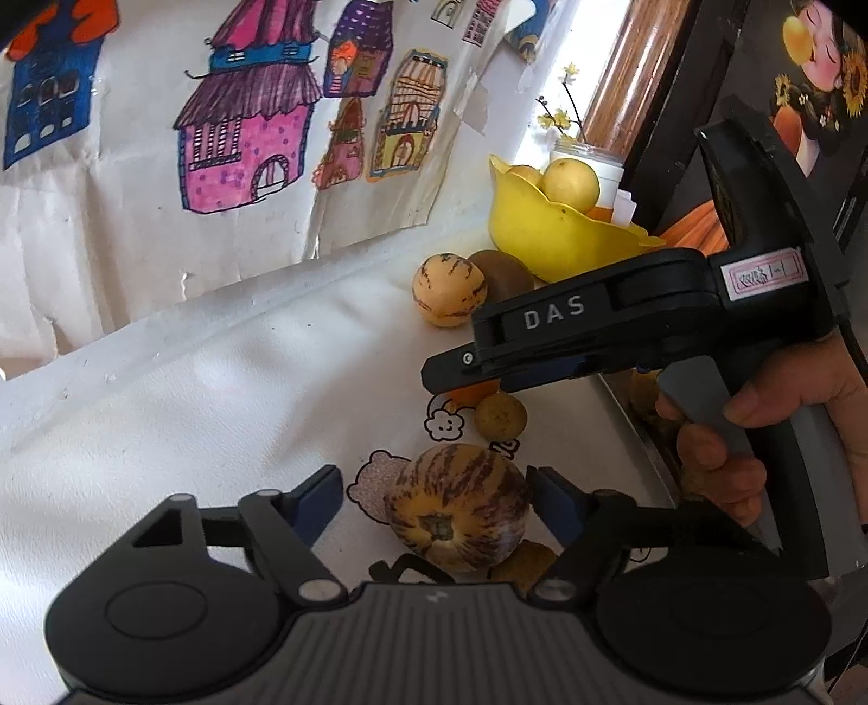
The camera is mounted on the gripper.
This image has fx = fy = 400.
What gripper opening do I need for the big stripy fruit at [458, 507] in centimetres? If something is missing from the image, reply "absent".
4.9
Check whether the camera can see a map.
No.
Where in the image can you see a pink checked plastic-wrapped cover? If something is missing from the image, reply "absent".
absent
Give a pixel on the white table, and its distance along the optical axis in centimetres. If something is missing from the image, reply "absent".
[216, 411], 16.7 cm
